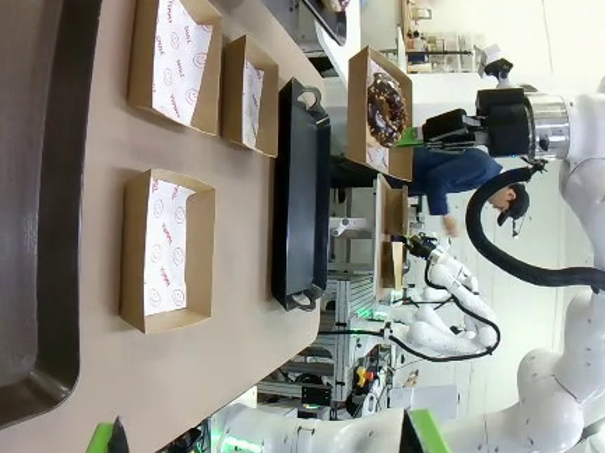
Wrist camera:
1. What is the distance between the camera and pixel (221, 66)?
0.612 m.
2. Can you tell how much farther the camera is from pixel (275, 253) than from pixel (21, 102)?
0.513 m.
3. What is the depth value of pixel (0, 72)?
0.278 m.
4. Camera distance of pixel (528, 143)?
0.592 m.
